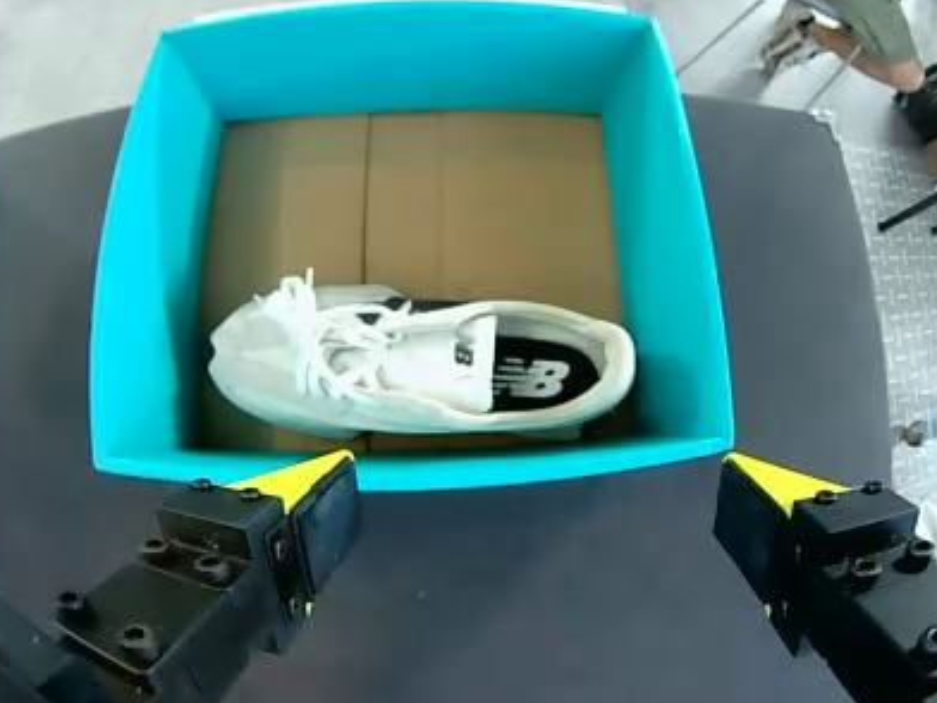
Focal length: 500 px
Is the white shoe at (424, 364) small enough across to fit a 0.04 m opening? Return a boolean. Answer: false
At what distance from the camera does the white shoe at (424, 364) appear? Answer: about 28 cm
